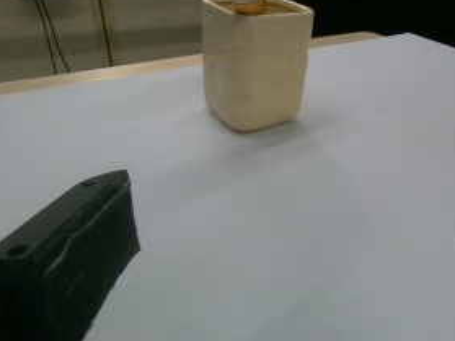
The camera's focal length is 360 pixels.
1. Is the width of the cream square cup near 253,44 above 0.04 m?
yep
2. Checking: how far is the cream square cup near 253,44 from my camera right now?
approx. 0.285 m
